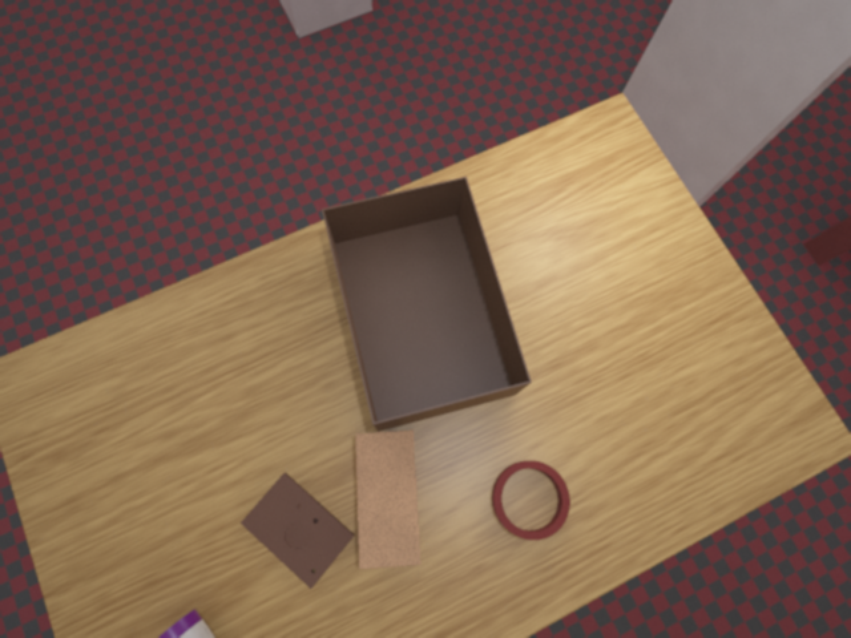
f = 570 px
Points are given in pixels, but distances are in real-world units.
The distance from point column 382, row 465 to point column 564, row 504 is 23 cm.
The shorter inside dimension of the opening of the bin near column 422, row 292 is 19 cm.
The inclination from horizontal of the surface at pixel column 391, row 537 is 0°.
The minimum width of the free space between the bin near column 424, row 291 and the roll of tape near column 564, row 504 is 8 cm.
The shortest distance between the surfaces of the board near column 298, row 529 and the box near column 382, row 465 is 1 cm.
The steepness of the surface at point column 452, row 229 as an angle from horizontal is 0°.
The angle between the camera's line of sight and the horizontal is 74°.
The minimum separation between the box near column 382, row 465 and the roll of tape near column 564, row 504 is 10 cm.
